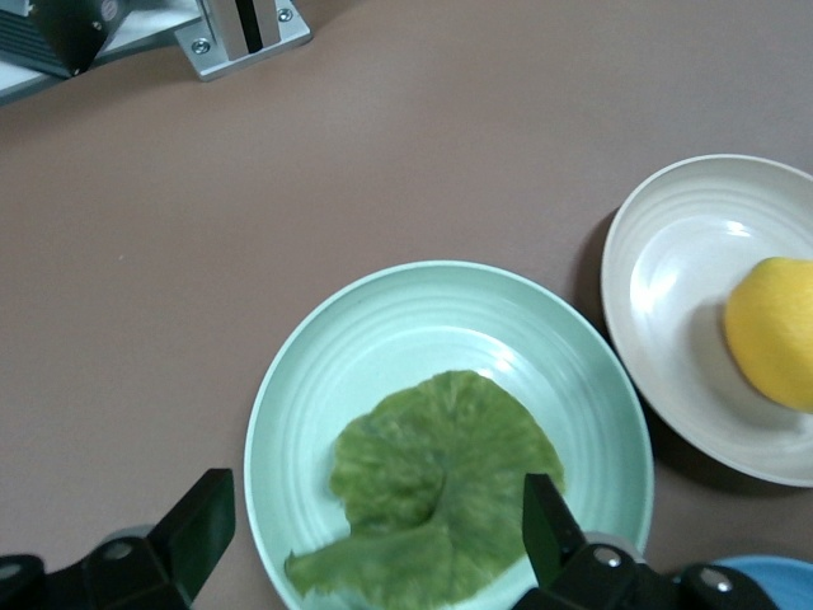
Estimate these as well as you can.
> Tapping the lemon at (769, 308) on its left edge sends it which way, away from the centre or toward the centre of the image?
away from the centre
> Would a gripper nudging the lemon at (769, 308) straight to the image's vertical midline push it left or right?
left
